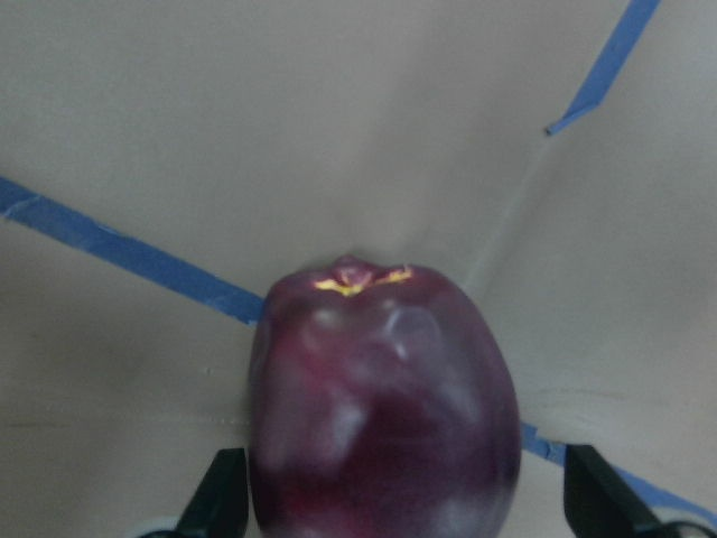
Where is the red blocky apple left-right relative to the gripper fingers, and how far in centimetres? Left 0.5 cm
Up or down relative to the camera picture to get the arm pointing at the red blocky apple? Up
